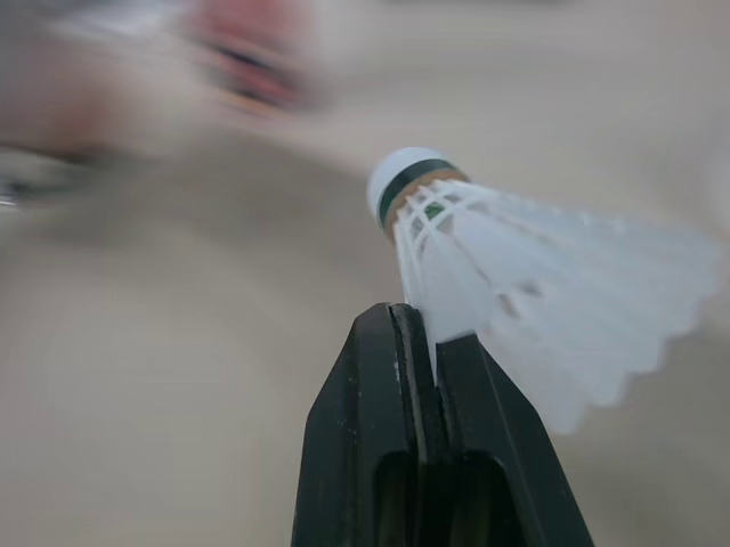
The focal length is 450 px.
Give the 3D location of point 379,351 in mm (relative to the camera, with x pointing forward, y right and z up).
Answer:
(70, 2, -12)

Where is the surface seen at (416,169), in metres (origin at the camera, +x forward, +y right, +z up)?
(0.113, 0.013, 0.026)

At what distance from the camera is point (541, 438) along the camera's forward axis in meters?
0.061

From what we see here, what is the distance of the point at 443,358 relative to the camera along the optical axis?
6.9cm

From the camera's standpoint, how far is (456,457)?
58 millimetres

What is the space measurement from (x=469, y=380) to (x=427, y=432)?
1.1 cm

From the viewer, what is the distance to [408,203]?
0.359 ft

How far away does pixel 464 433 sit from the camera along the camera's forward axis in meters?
0.059

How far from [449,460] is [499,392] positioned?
13mm

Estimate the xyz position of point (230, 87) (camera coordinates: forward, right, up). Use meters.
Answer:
(0.306, -0.093, 0.128)

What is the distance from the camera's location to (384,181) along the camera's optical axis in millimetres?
115

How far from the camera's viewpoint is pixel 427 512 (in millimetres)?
60

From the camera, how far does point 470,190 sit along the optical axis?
0.113m

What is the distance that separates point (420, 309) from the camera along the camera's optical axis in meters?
0.081

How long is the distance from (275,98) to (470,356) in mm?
286
